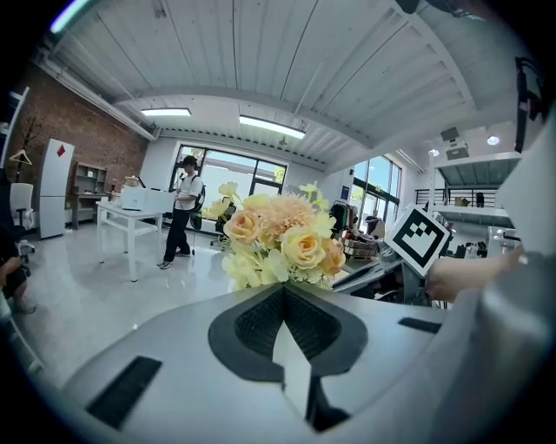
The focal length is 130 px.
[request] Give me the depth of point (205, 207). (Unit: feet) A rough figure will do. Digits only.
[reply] 12
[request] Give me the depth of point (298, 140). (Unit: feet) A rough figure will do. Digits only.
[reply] 9
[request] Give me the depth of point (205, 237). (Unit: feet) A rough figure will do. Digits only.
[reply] 10
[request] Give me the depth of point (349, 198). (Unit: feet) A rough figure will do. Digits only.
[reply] 14
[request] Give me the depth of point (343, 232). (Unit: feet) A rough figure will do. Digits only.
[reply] 12
